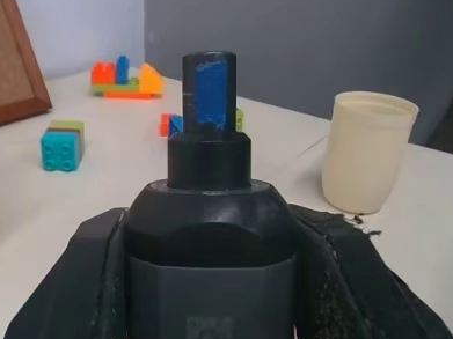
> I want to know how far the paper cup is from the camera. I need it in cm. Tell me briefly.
Estimated at 38.8 centimetres.
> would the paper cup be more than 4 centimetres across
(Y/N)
Y
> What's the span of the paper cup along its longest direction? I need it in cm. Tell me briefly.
Around 11.3 centimetres, longest side.
